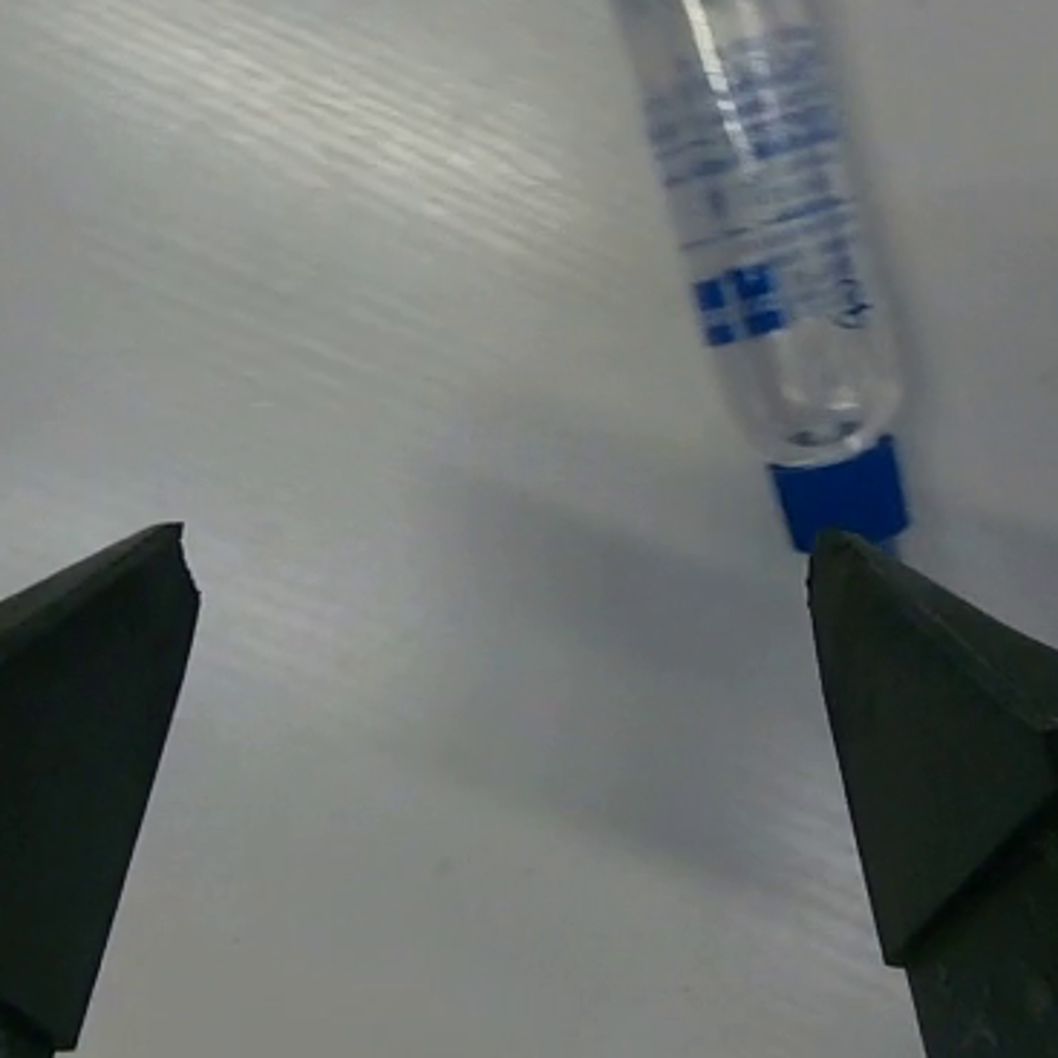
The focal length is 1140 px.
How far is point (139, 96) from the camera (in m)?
0.228
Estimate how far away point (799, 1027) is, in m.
0.236
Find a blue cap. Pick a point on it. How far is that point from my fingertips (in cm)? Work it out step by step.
Where the fingertips would meet: at (496, 555), depth: about 14.9 cm
Blue cap: at (857, 497), depth: about 19.6 cm
Forward = object depth - fingertip depth = 19.6 - 14.9 = 4.7 cm
Right of the fingertips: about 6.0 cm
Down from the fingertips: about -0.4 cm
Straight-line distance = sqrt(forward^2 + right^2 + down^2) = sqrt(4.7^2 + 6.0^2 + (-0.4)^2) = 7.6 cm
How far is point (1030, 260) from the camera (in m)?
0.208
